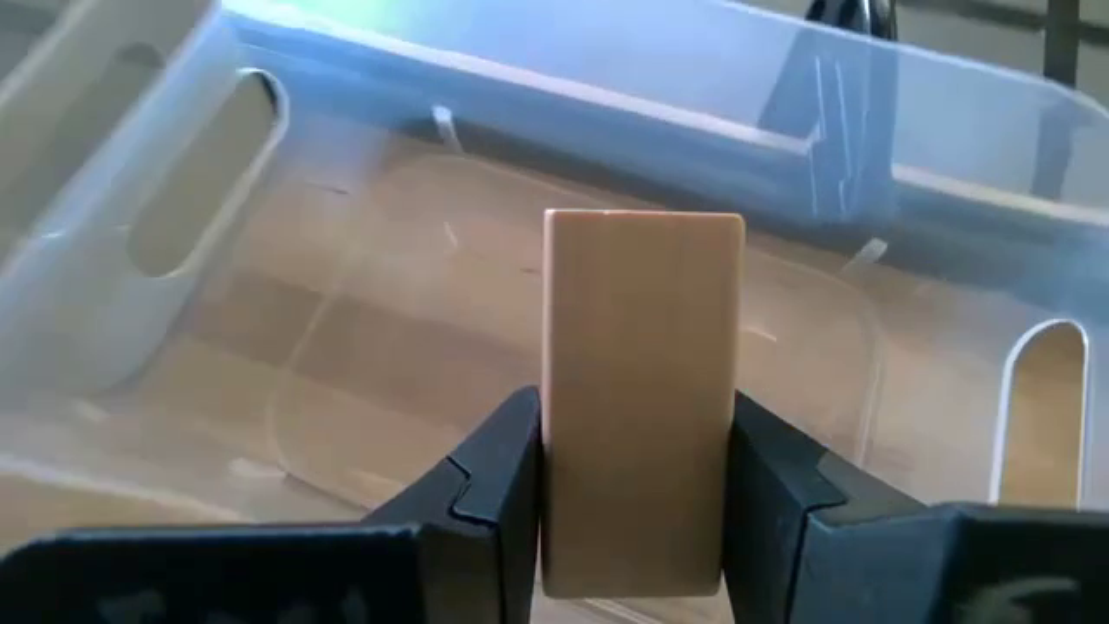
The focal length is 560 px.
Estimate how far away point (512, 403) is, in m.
0.096
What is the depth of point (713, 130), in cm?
17.3
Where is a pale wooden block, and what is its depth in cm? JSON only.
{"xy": [642, 267], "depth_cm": 8.5}
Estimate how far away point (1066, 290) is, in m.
0.178
